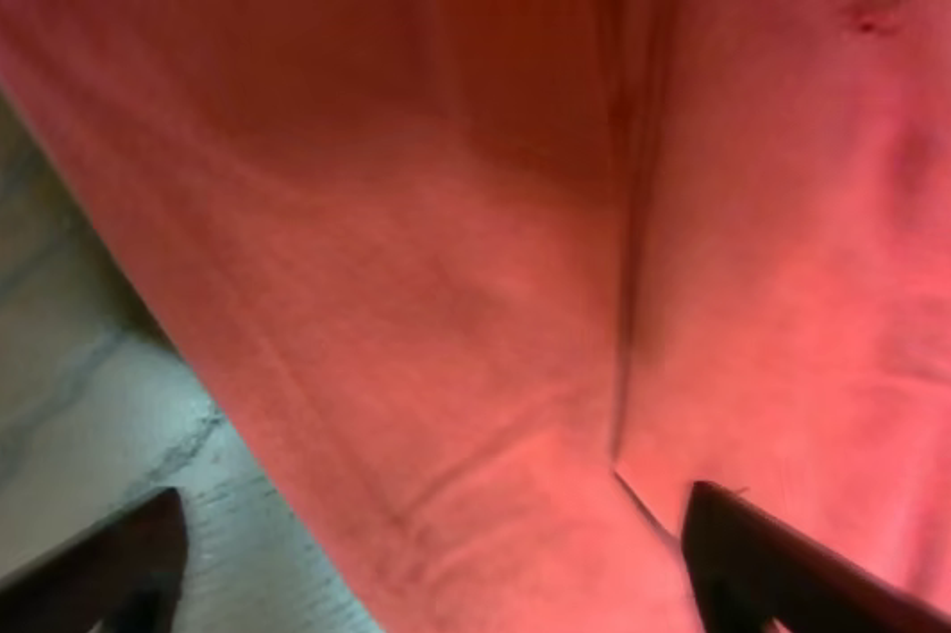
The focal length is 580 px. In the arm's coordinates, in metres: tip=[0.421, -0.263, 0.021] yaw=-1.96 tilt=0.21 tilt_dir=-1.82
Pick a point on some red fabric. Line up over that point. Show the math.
Red fabric: pixel (367, 170)
Going straight down, the gripper lands at: (401, 433)
Error right in the image ~ -0.005 m
Error up in the image ~ 0.054 m
Image right, in the arm's axes = (cos(yaw), sin(yaw)) = (cos(-1.96), sin(-1.96)) = (-0.379, -0.925)
Image up, in the arm's axes = (-sin(yaw), cos(yaw)) = (0.925, -0.379)
Move = error right * image right + error up * image up = -0.005 * (-0.379, -0.925) + 0.054 * (0.925, -0.379) = (0.052, -0.016) m
New position = tip + move = (0.421, -0.263) + (0.052, -0.016) = (0.473, -0.279) m
Length of the move = sqrt(0.052**2 + (-0.016)**2) = 0.054 m
Lined up before the move (within 0.02 m)? 0.054 >= 0.02, so no
